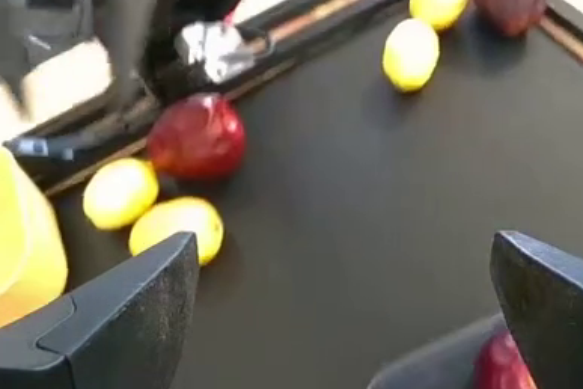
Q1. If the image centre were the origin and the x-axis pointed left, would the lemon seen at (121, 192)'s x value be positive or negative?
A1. positive

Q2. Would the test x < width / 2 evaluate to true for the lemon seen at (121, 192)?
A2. yes

